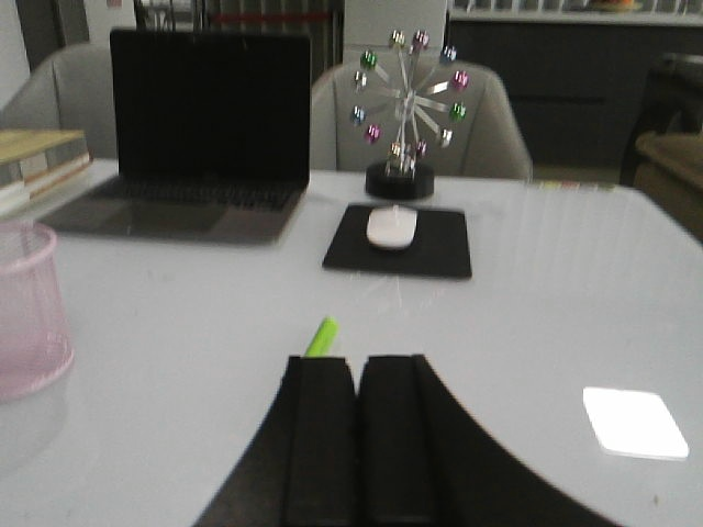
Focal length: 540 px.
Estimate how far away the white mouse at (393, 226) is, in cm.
64.3
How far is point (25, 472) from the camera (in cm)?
33.6
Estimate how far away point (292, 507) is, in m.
0.074
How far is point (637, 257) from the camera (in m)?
0.632
